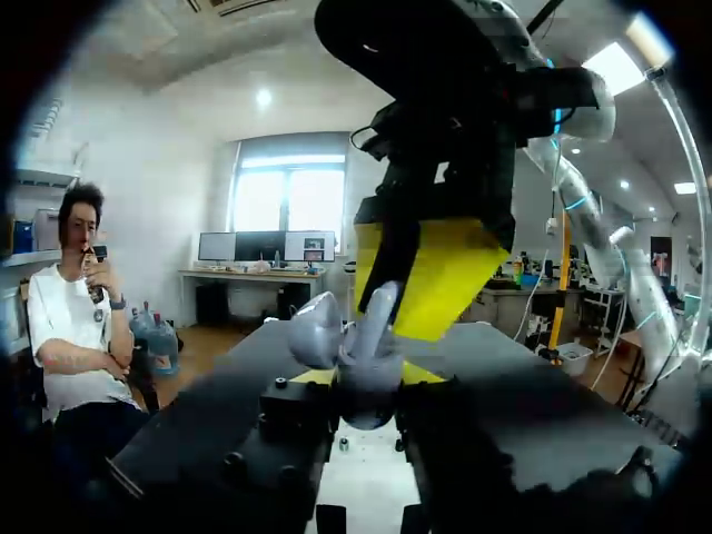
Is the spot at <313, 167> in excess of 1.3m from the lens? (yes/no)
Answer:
yes
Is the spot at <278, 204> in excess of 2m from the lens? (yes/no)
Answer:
yes
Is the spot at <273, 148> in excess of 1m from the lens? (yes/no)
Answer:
yes
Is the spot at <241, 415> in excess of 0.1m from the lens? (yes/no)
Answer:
yes
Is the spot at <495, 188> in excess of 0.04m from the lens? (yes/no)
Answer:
yes
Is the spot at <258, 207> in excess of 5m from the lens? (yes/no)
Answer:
no
